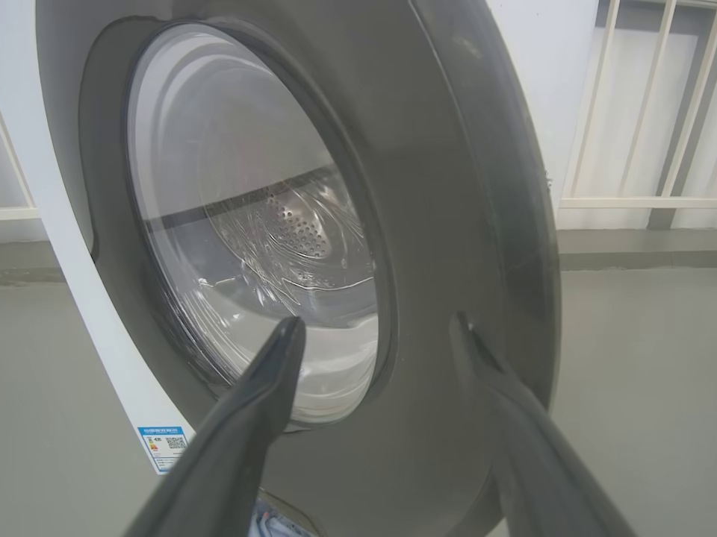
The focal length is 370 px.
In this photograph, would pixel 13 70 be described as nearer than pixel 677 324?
Yes

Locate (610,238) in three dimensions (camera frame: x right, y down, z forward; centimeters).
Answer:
(95.6, -11.3, 132.3)

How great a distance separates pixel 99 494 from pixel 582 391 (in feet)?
2.852

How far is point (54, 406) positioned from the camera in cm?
75.2

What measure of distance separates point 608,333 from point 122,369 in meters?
1.019

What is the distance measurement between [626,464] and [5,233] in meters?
1.791

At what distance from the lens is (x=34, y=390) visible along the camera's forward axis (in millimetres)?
792

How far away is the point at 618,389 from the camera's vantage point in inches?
28.22

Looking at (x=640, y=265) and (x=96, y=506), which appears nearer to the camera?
(x=96, y=506)

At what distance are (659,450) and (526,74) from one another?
0.661 m

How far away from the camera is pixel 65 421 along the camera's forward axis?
72.0 centimetres

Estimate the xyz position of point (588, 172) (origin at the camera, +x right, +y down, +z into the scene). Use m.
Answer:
(0.791, -0.330, 1.199)

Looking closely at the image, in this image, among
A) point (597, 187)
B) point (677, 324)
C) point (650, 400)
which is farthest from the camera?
point (597, 187)

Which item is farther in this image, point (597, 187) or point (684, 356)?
point (597, 187)

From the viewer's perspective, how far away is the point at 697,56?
102.4 cm

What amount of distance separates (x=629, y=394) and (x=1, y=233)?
1.842 m

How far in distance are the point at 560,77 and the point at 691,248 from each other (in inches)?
51.20

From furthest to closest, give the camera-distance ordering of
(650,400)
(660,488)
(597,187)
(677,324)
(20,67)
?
(597,187) > (677,324) > (650,400) > (660,488) > (20,67)

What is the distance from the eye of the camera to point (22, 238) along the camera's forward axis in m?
1.260

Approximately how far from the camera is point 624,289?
1.084 meters

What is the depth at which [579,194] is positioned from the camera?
1.230 m

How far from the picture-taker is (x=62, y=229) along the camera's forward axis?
40.5cm

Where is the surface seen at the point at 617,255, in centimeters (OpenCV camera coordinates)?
(91.0, -4.4, 122.5)
